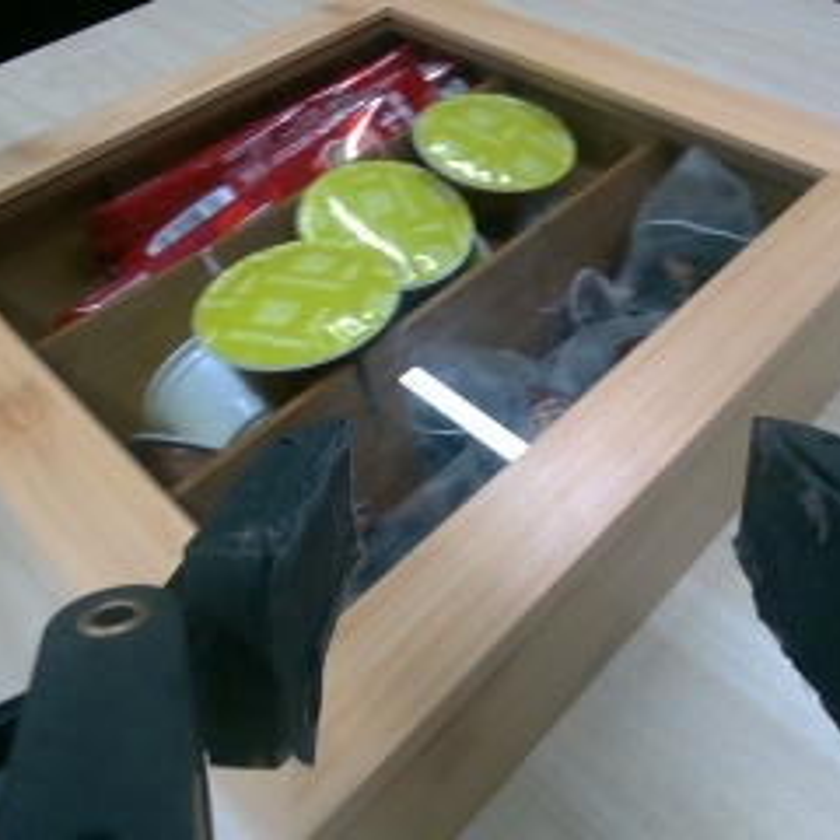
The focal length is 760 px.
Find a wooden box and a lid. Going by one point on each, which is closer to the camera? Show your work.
Wooden box: at (474, 642), depth ~ 12.9 cm
Lid: at (295, 306), depth ~ 19.3 cm
Comparison: 12.9 < 19.3
Closer to the camera: wooden box
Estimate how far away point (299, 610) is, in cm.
7.8
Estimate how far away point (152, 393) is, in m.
0.21
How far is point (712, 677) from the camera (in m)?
0.21
